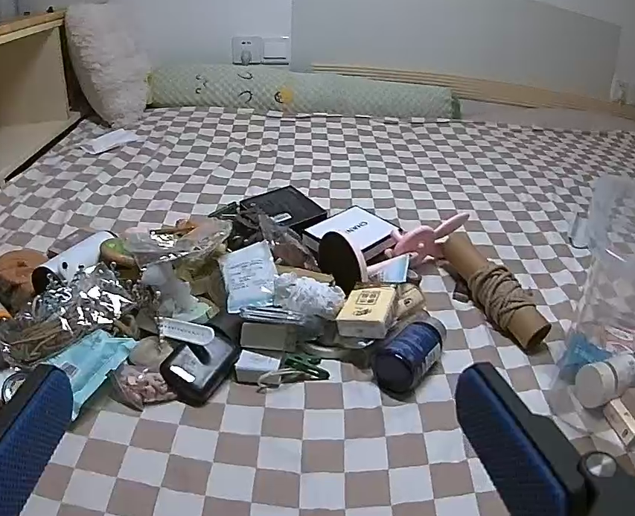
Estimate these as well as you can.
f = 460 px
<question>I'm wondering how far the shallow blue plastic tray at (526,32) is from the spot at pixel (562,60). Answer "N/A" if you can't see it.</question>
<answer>N/A</answer>
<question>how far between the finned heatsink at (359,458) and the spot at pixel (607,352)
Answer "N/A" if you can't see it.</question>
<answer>N/A</answer>
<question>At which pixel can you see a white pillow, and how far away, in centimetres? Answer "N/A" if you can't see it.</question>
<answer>(106,73), 94.1 cm</answer>
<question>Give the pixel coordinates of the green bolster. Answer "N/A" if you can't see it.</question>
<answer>(303,91)</answer>
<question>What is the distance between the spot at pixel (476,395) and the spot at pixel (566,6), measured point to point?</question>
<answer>158.2 cm</answer>
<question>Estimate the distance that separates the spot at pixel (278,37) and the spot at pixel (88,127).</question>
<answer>60.5 cm</answer>
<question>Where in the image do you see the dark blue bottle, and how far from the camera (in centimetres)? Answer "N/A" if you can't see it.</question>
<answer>(409,350), 44.3 cm</answer>
